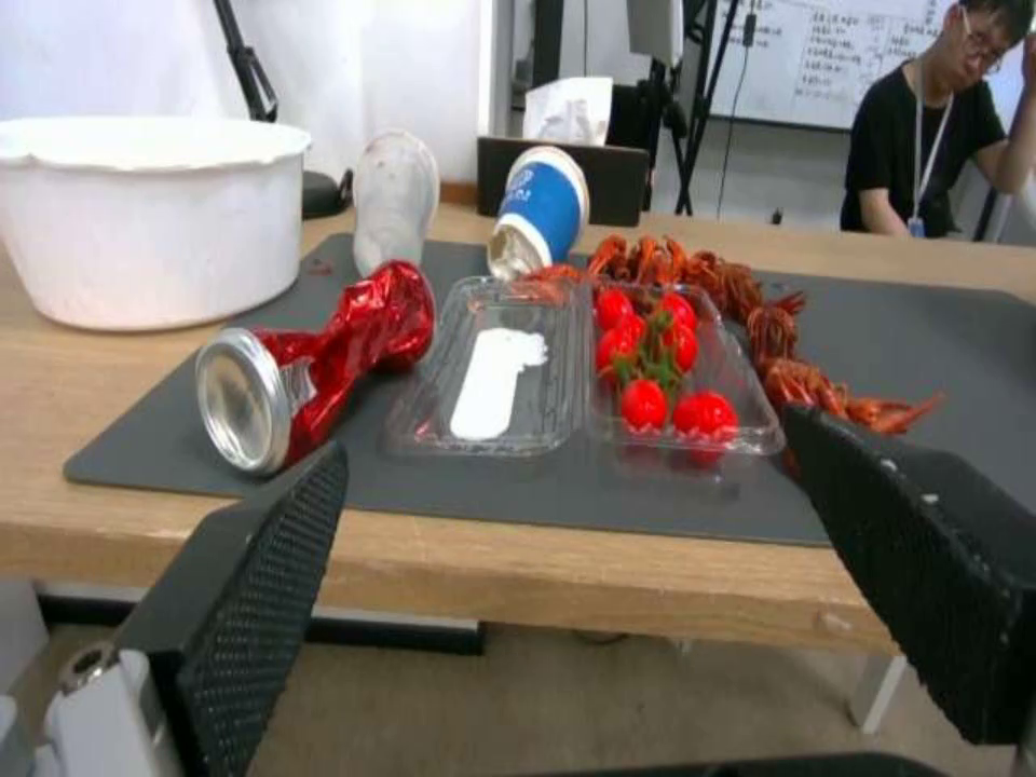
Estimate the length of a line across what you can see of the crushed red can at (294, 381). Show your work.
Real size ≈ 14.0 cm
Opposite edges: (203, 419), (434, 325)
Size in the image = √((434 - 203)² + (419 - 325)²) = 249 px
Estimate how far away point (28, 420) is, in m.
0.30
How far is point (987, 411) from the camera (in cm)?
35.9
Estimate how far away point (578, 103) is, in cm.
72.6
